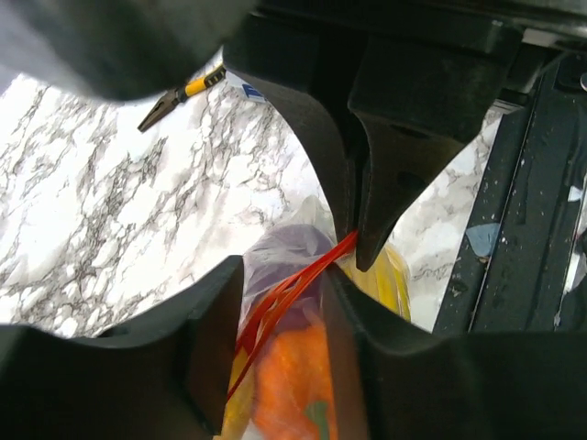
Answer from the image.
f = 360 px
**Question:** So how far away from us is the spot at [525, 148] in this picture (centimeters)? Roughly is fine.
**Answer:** ~37cm

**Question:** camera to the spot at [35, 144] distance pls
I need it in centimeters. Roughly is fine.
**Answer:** ~51cm

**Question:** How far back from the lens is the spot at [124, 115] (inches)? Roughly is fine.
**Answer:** ~20in

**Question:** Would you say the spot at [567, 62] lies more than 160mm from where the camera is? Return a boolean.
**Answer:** True

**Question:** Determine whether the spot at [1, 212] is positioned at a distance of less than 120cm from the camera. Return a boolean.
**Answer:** True

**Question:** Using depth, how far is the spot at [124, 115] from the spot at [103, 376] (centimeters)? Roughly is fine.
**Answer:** ~53cm

